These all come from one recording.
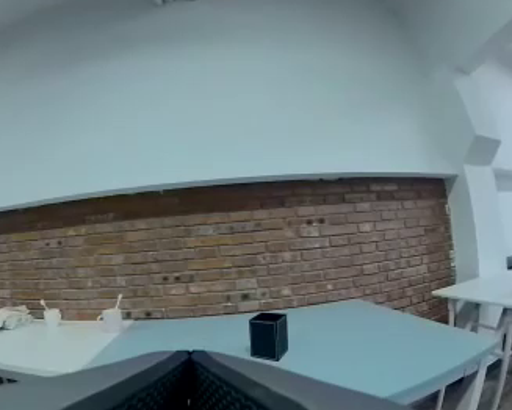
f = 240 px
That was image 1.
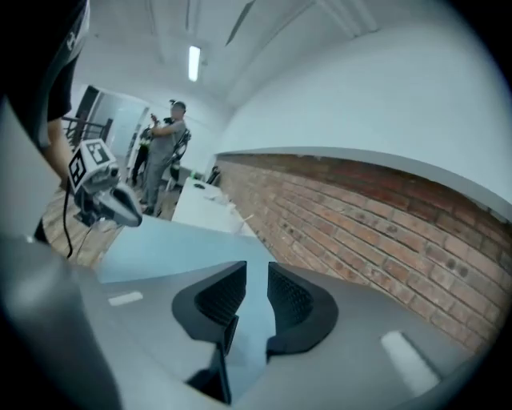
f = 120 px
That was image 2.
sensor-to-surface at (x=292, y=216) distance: 699 mm
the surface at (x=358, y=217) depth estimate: 413 mm
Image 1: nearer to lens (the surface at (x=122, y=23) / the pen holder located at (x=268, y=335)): the pen holder located at (x=268, y=335)
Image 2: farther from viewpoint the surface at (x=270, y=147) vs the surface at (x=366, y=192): the surface at (x=270, y=147)
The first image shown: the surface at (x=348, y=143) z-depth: 1243 mm
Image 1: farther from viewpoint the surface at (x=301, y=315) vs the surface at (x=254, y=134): the surface at (x=254, y=134)
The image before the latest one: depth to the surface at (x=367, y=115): 1309 mm
